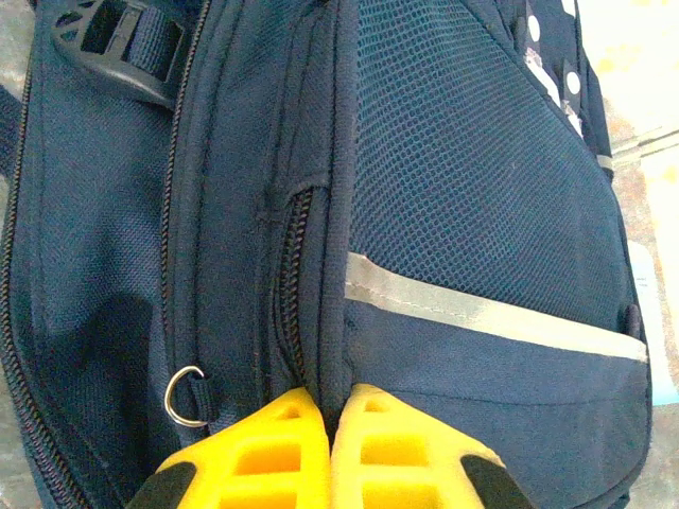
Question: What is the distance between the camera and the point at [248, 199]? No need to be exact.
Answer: 10 cm.

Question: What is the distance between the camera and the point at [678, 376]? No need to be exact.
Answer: 51 cm.

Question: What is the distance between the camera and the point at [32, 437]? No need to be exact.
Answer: 10 cm.

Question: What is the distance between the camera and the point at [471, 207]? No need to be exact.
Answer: 13 cm.

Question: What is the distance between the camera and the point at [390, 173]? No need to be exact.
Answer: 11 cm.

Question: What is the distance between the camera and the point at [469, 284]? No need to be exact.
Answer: 12 cm.

